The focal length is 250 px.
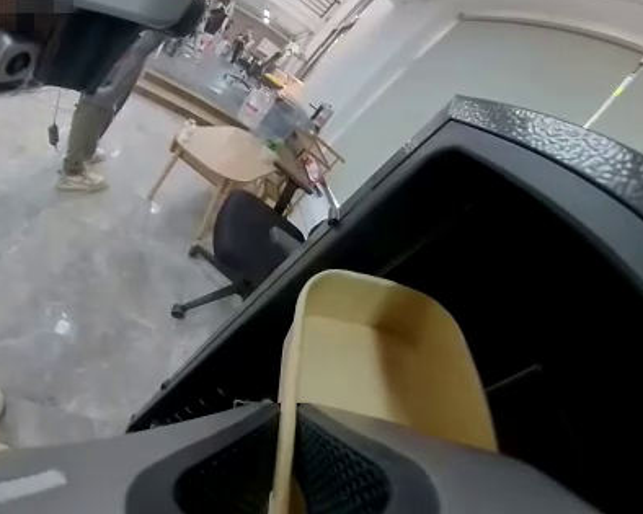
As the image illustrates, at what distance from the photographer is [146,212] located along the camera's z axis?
3.770ft

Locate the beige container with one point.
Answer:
[385, 366]

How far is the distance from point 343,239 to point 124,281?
1085 mm

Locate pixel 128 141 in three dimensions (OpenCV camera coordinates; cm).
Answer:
(-138.1, -90.1, 144.5)

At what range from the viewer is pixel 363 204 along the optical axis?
0.144 metres

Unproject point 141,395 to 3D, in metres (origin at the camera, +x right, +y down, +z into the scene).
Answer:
(-0.601, 0.457, 0.622)

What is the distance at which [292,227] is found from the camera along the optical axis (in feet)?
3.819

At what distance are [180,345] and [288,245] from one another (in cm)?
61.1

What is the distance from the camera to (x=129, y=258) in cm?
92.1

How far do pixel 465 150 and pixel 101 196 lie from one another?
1.537 metres

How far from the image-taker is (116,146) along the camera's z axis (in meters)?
1.332

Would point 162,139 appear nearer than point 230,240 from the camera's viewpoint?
No

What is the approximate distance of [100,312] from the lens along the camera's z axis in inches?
27.41

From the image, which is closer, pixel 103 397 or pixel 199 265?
pixel 103 397

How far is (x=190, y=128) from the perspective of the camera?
1037 millimetres

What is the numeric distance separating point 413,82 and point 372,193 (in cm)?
221.6

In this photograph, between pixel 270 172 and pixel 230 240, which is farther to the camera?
pixel 270 172

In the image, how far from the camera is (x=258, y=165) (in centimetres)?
142.0
